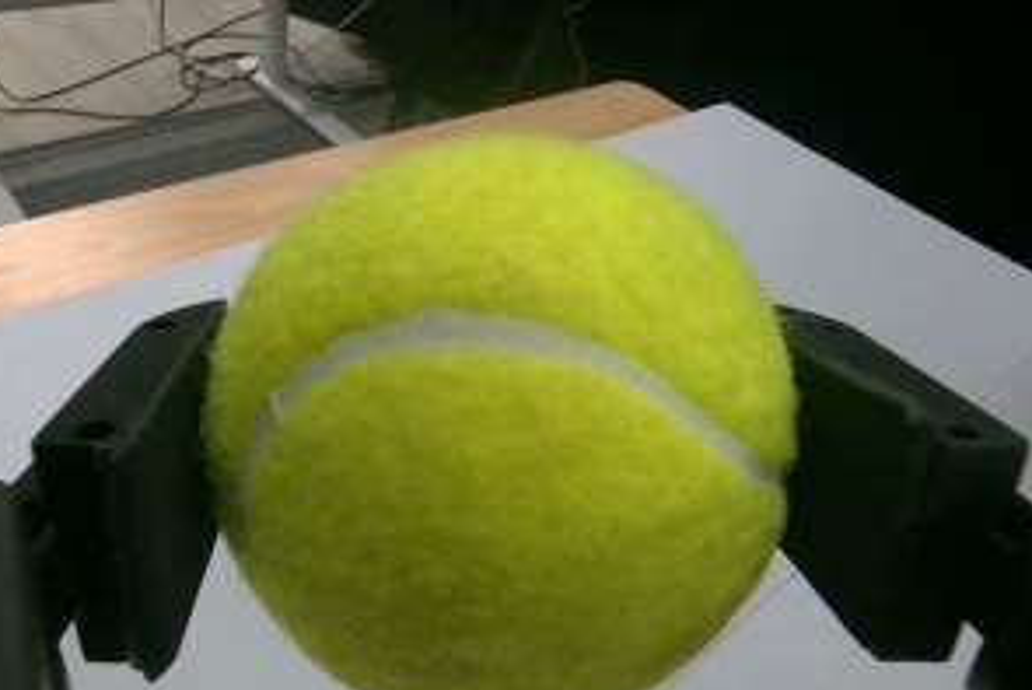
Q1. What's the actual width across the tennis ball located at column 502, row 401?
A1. 0.054 m

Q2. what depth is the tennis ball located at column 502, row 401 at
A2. 0.056 m

